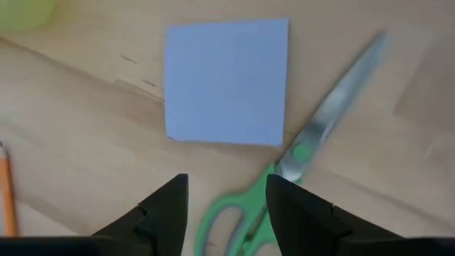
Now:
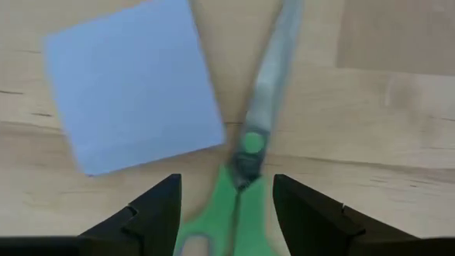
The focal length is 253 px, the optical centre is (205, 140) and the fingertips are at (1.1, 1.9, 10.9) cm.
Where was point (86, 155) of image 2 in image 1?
[175, 123]
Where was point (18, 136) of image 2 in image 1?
[127, 93]
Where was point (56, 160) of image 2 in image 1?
[150, 119]
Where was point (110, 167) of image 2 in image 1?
[186, 137]
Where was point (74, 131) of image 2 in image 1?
[171, 103]
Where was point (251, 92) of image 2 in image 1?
[314, 114]
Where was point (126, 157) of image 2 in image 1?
[204, 133]
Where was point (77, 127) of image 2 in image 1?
[174, 101]
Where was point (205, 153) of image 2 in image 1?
[265, 148]
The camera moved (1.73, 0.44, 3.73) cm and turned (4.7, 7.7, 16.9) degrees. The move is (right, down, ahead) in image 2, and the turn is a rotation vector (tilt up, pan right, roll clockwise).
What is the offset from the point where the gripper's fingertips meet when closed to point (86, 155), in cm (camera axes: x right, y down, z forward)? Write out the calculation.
In image 1: (175, 123)
Lens distortion: small
With the camera's turn undone = (175, 123) rotated by (-4.7, -7.7, -16.9) degrees = (140, 158)
Shift in x = 140 - 86 = 54 px
Pixels from centre = 140 - 205 = -65 px
Depth = (focal length · move right - pixels from centre · move ahead) / shift = (253 · 1.73 - (-65) · 3.73) / 54 = (437.69 - (-242.45)) / 54 = 680.14 / 54 = 12.6 cm
Right of the camera = (x - centre x) · depth / focal length = (86 - 205) · 12.6 / 253 = -5.9 cm
Down from the camera = (y - centre y) · depth / focal length = (155 - 140) · 12.6 / 253 = 0.7 cm
From the fingertips = (right, down, depth) - fingertips = (-5.9, 0.7, 12.6) - (1.1, 1.9, 10.9) = (-7.0, -1.2, 1.7) cm
Is that point where the fingertips would close? no
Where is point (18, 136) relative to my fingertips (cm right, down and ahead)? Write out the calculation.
In image 1: (127, 93)
Lens distortion: small
With the camera's turn undone = (127, 93) rotated by (-4.7, -7.7, -16.9) degrees = (81, 143)
Shift in x = 81 - 18 = 63 px
Pixels from centre = 81 - 205 = -124 px
Depth = (focal length · move right - pixels from centre · move ahead) / shift = (253 · 1.73 - (-124) · 3.73) / 63 = (437.69 - (-462.52)) / 63 = 900.21 / 63 = 14.3 cm
Right of the camera = (x - centre x) · depth / focal length = (18 - 205) · 14.3 / 253 = -10.6 cm
Down from the camera = (y - centre y) · depth / focal length = (136 - 140) · 14.3 / 253 = -0.2 cm
From the fingertips = (right, down, depth) - fingertips = (-10.6, -0.2, 14.3) - (1.1, 1.9, 10.9) = (-11.7, -2.1, 3.4) cm
Is that point where the fingertips would close? no
